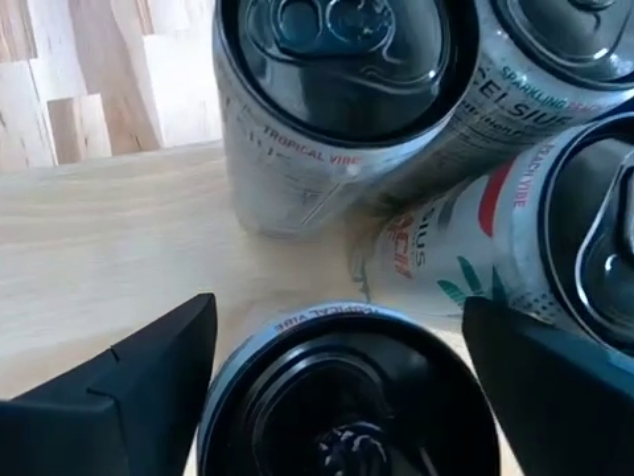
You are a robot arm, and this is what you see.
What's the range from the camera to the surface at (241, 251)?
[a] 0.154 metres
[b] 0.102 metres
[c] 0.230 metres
c
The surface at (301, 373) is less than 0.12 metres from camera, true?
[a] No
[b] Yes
b
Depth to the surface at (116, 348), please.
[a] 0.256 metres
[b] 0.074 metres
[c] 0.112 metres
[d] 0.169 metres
b
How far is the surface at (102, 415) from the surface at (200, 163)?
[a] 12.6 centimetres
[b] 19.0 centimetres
b
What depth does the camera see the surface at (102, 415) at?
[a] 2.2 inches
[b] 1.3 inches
a
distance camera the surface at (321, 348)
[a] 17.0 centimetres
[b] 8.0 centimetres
b
